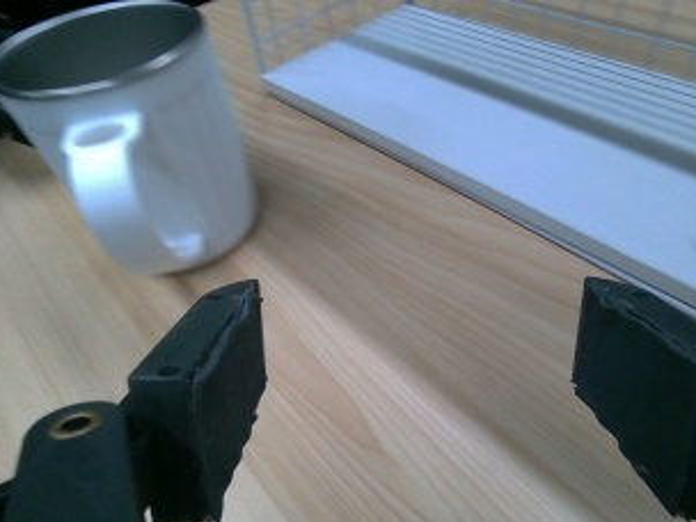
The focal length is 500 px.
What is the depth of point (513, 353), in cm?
20.3
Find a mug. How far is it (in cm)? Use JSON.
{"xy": [69, 67], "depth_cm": 22.7}
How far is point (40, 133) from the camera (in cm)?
18.4
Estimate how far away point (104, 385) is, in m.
0.211
